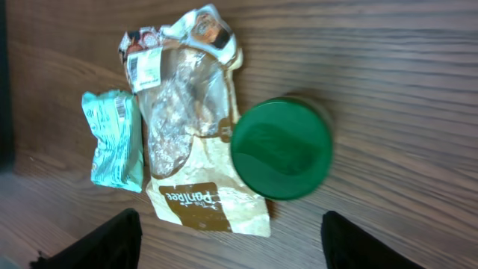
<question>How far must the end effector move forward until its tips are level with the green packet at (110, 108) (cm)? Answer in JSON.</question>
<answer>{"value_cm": 20}</answer>
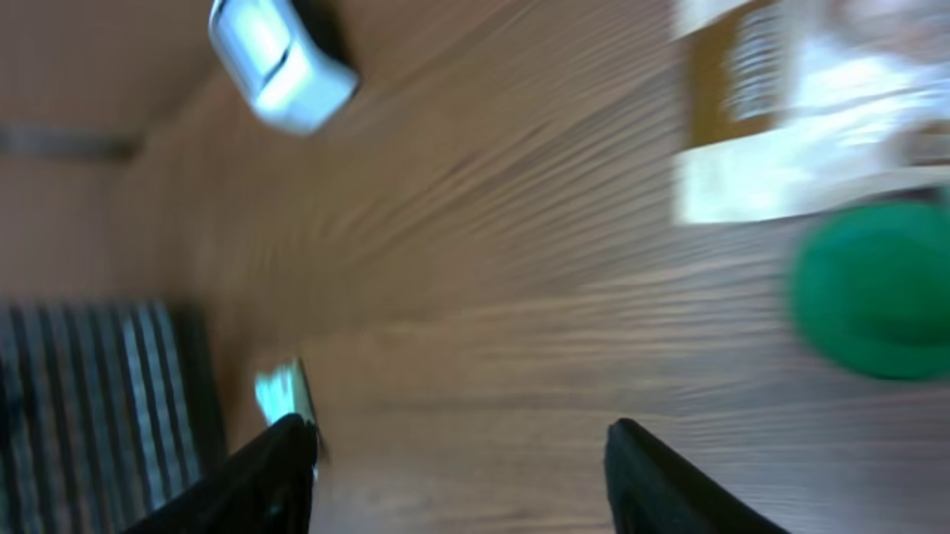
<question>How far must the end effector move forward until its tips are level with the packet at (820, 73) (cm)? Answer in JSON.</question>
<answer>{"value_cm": 16}</answer>
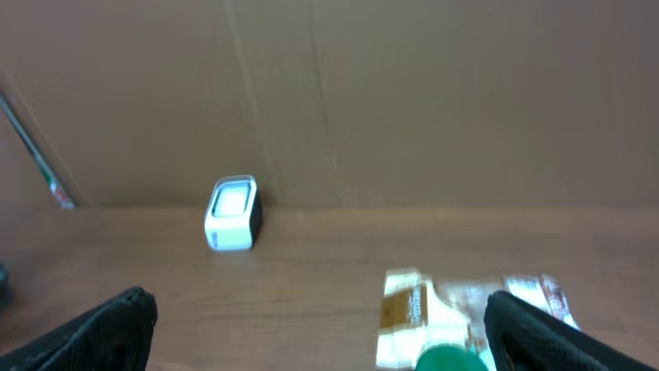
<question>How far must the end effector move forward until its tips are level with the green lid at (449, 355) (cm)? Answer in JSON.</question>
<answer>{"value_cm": 14}</answer>
